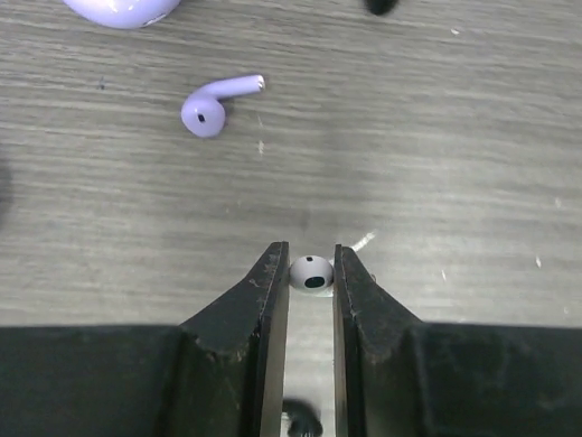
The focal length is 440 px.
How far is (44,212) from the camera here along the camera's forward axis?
0.572 feet

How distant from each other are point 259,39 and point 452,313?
0.139 m

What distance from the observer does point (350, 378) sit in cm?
6.1

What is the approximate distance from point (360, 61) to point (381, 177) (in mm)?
46

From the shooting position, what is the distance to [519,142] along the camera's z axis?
0.173 m

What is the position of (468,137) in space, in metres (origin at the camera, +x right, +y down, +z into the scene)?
(0.072, -0.033, 0.172)

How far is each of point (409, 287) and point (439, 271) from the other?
1.5 cm

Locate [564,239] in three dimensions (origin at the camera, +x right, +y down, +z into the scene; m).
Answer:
(0.119, 0.009, 0.183)

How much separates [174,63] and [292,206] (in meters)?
0.070

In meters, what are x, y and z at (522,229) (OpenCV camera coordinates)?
(0.099, 0.005, 0.182)

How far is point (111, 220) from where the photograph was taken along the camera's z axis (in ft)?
0.576

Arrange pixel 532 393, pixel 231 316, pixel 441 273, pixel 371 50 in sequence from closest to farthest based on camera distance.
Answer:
1. pixel 532 393
2. pixel 231 316
3. pixel 371 50
4. pixel 441 273

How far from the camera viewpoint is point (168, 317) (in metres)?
0.185

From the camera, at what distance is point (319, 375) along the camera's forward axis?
0.636 feet

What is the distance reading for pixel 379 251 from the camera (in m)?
0.182

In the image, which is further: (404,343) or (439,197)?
(439,197)

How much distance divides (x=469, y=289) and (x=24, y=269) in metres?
0.184

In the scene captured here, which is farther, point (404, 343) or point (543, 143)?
point (543, 143)

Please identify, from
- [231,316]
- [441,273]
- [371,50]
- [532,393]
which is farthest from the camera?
[441,273]

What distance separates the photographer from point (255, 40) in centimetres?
16.2

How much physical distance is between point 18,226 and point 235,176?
0.087m

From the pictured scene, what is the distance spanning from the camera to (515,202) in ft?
0.587

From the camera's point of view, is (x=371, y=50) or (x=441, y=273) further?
(x=441, y=273)
